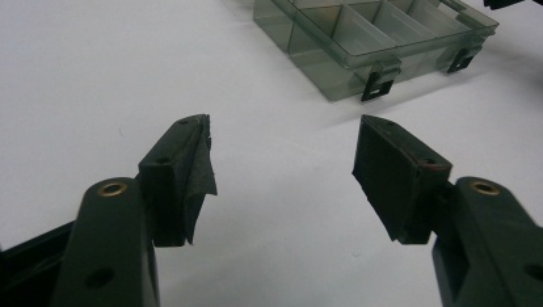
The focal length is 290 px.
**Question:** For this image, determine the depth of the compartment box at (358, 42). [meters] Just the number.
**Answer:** 0.231

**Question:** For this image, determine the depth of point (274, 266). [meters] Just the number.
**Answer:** 0.134

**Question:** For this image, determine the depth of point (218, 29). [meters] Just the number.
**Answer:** 0.251

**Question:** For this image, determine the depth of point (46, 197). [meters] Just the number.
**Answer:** 0.132

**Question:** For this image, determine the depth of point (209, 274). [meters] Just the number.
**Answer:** 0.126

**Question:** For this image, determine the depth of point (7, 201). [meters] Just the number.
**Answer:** 0.127

